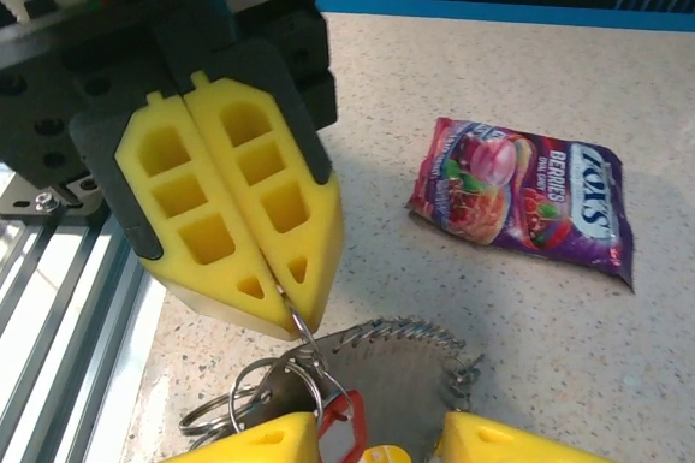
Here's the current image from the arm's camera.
- If every pixel's x is replaced by the image width minus x, which side of the red-tagged key at pixel <343, 431> does the candy packet at pixel <533, 194> land on, right or left?
- left
- If a robot misplaced the candy packet at pixel <533, 194> onto the red-tagged key at pixel <343, 431>'s location, which direction in the image fixes it, right or left?
- right
- If depth is the z coordinate along the optical axis, pointing away from the lens, is the depth of the red-tagged key at pixel <343, 431> lower than that of the candy packet at pixel <533, 194>?
- yes
- Compared with the candy packet at pixel <533, 194>, does the red-tagged key at pixel <343, 431> need the focus ring turned more toward minimum focus?
- yes
